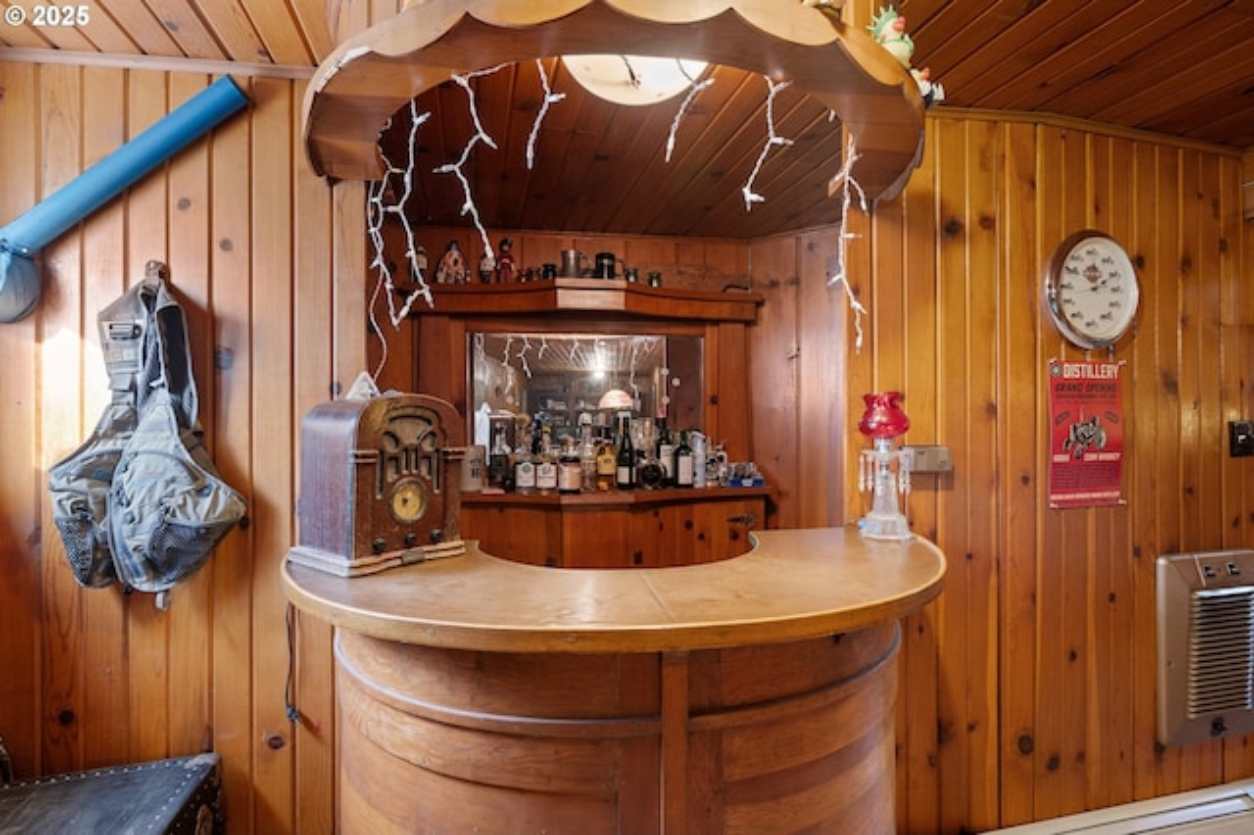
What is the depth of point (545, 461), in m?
2.568
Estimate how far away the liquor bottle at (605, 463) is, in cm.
269.4
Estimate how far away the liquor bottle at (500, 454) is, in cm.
270.3
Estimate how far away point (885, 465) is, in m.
1.435
